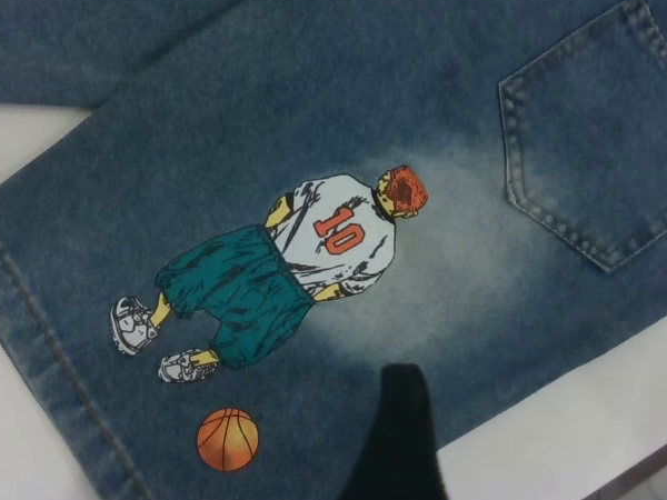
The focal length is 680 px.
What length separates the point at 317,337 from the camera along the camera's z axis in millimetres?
311

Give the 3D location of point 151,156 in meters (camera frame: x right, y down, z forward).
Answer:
(-0.084, -0.043, 0.315)

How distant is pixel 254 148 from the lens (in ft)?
1.037

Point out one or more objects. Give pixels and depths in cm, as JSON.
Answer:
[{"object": "leg", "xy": [251, 261], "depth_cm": 30.9}]

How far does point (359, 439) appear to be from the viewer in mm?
308

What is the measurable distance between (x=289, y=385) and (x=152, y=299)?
0.073 m

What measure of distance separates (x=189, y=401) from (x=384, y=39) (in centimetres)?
18.9

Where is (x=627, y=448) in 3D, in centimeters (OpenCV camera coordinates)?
(13.9, 9.4, 32.5)

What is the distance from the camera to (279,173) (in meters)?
0.315

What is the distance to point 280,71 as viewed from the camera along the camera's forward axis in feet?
1.033

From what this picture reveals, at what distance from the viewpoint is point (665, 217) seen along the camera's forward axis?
0.315 metres

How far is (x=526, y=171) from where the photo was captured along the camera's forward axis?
1.042 feet

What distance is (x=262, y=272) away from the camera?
12.14 inches

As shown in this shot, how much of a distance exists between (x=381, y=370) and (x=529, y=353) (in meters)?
0.069

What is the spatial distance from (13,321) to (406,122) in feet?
0.662
